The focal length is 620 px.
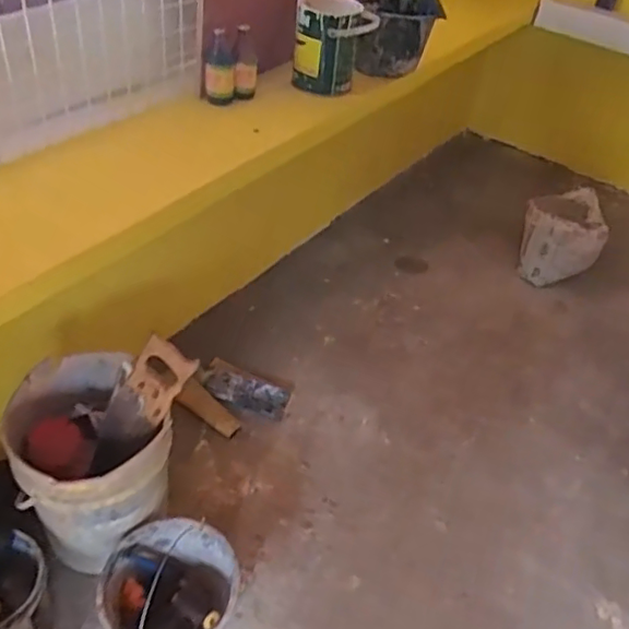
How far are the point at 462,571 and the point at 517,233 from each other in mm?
1535

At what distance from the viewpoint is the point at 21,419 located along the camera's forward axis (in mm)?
1231

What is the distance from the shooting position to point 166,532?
1.303 metres

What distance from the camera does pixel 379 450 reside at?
1.750m

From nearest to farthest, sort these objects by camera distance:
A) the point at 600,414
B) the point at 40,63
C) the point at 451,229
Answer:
the point at 40,63 < the point at 600,414 < the point at 451,229

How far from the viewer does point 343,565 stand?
4.821 feet

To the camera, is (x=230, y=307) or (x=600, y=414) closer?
(x=600, y=414)

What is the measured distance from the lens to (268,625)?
4.355ft

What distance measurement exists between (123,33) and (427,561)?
1365 millimetres

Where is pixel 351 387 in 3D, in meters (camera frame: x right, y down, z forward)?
(0.114, 0.227, 1.923)

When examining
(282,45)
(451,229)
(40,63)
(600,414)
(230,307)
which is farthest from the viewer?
(451,229)

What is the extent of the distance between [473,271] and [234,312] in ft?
3.137

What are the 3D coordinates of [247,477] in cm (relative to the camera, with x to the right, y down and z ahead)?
(-17.4, 42.2, 159.2)

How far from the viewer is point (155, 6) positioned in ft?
4.345

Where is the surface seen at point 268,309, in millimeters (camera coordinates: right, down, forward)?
(-160, -17, 2120)

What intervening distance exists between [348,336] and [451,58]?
1219 mm

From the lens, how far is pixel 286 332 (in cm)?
206.4

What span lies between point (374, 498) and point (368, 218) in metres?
1.311

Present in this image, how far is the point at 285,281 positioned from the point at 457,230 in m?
0.799

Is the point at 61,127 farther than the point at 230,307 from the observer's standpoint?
No

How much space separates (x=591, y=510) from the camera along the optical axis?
66.51 inches

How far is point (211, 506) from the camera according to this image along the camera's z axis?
4.940 ft

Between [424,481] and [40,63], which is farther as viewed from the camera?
[424,481]
